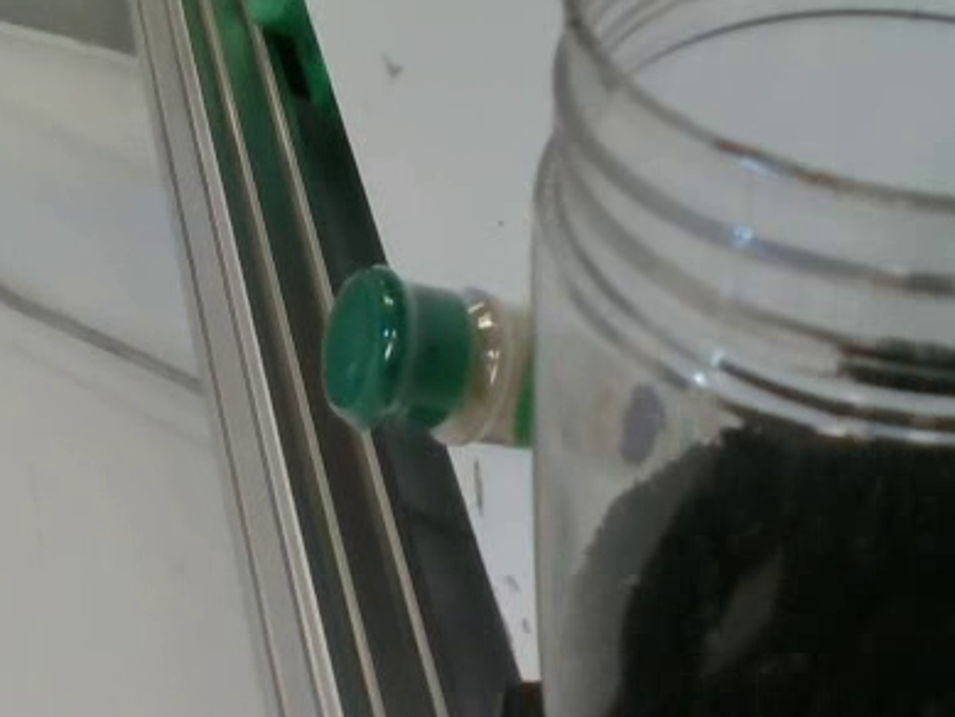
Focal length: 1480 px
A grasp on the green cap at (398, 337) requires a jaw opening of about 0.037 m.
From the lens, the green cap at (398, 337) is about 0.337 m away.
